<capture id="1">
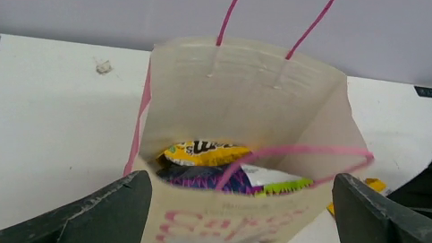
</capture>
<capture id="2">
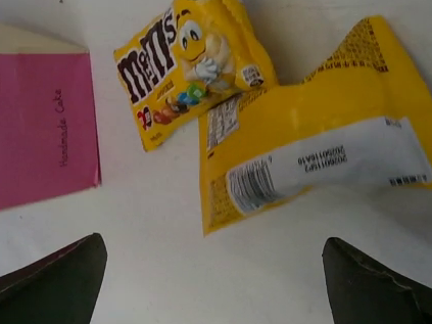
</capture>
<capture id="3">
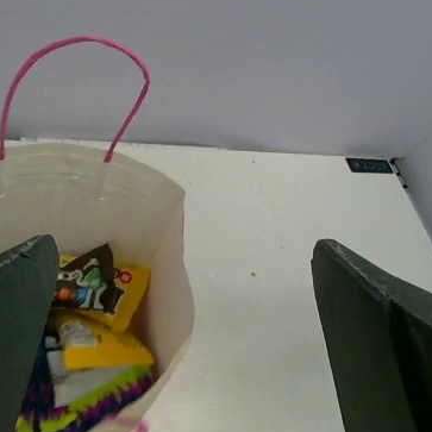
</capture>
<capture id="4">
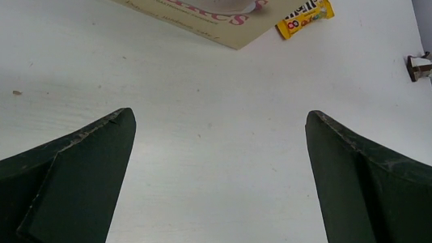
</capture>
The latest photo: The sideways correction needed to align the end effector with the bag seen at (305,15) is 127 mm to the right.
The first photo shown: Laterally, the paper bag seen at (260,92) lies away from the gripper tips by 12 mm to the right.
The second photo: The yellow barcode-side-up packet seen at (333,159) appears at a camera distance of 123 mm.
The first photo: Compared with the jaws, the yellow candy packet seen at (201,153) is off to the left.
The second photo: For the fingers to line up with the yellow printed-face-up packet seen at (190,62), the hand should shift 12 mm to the left.
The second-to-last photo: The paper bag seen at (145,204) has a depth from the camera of 348 mm.
